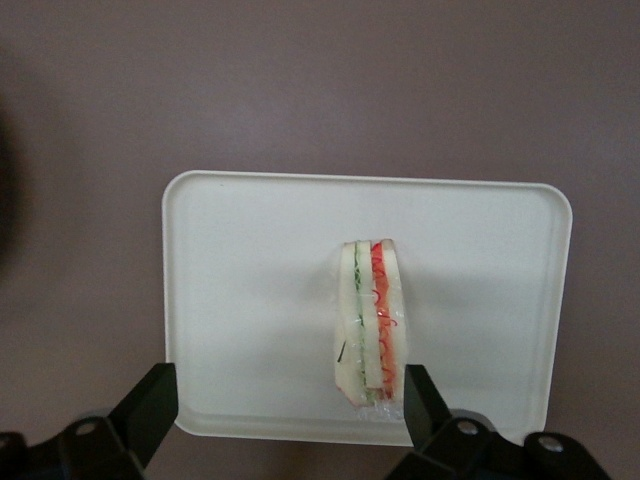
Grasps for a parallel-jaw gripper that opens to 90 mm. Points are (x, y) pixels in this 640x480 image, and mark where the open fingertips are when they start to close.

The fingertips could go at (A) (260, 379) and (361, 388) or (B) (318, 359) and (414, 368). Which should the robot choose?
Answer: B

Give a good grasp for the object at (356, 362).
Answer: [[321, 360], [424, 362]]

